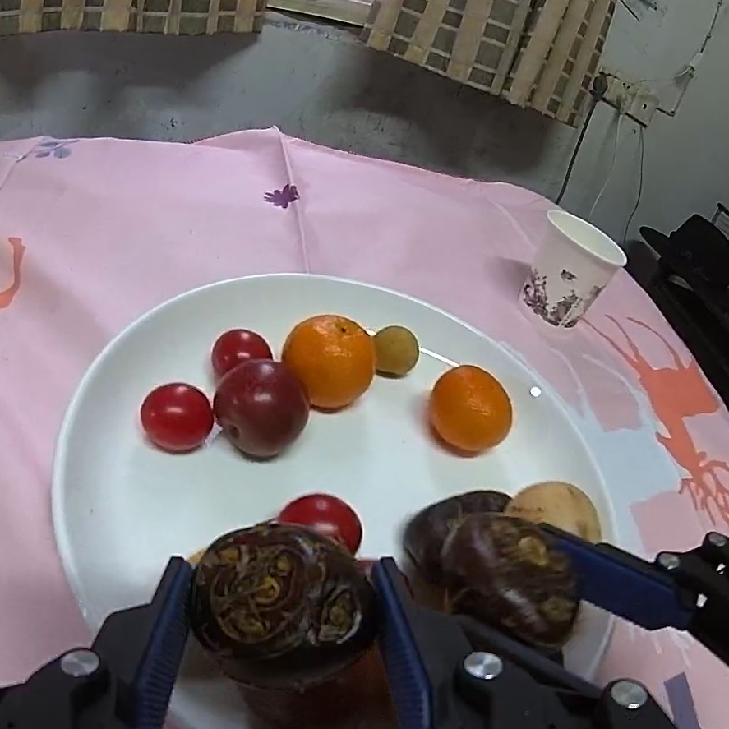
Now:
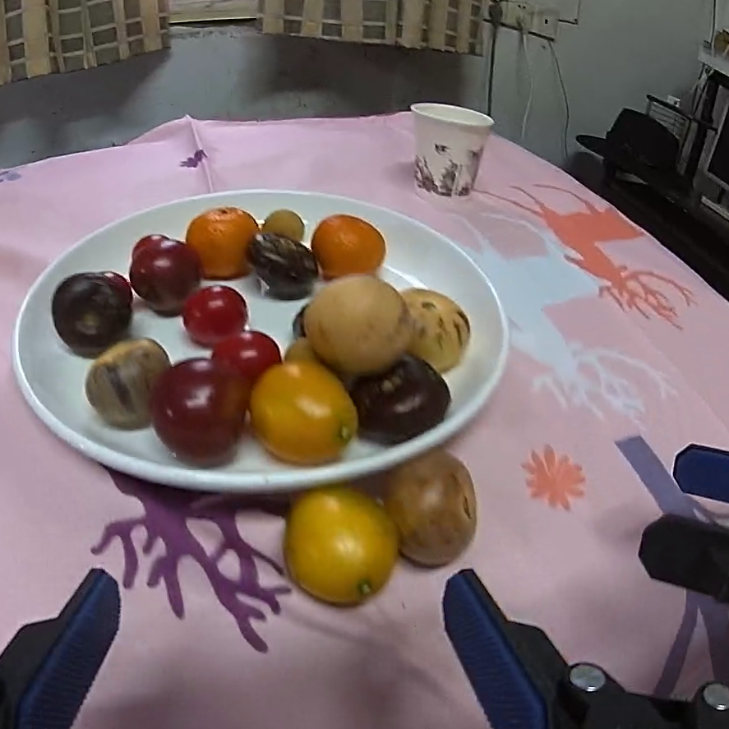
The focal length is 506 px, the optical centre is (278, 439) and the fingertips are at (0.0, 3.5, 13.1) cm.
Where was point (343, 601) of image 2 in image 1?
out of view
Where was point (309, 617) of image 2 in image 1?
out of view
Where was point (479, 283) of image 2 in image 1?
[592, 479]
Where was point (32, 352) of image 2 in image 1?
[79, 489]
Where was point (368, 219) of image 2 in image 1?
[497, 375]
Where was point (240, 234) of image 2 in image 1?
[359, 368]
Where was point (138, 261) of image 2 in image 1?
[230, 386]
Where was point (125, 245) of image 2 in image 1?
[203, 330]
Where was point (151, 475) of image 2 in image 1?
out of view
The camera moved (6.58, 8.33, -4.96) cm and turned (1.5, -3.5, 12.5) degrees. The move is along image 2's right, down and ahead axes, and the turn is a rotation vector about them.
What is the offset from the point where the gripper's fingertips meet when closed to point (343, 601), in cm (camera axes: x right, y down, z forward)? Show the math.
Match in image 1: out of view, so can't triangulate
Depth by eye ~ 15.6 cm
Right of the camera ~ 2.1 cm
Down from the camera ~ 5.2 cm
From the fingertips = (right, down, depth) - fingertips = (2.1, 5.2, 15.6) - (0.0, 3.5, 13.1) = (2.1, 1.7, 2.5) cm
Between the fingers? no
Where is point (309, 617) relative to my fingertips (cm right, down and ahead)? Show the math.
Match in image 1: out of view, so can't triangulate
Depth by eye ~ 16.8 cm
Right of the camera ~ 1.1 cm
Down from the camera ~ 6.2 cm
From the fingertips = (right, down, depth) - fingertips = (1.1, 6.2, 16.8) - (0.0, 3.5, 13.1) = (1.1, 2.7, 3.7) cm
Between the fingers? no
